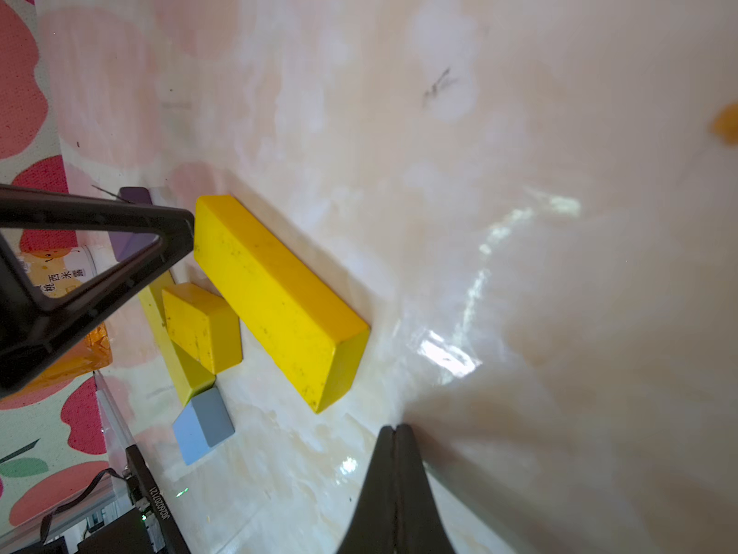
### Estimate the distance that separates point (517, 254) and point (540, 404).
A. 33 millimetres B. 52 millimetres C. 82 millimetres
A

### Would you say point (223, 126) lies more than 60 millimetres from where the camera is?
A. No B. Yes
B

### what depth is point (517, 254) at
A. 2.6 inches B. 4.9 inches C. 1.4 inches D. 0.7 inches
A

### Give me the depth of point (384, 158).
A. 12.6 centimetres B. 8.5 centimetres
B

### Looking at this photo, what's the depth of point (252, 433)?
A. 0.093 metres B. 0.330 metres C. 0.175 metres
C

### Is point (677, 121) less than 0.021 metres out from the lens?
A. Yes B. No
B

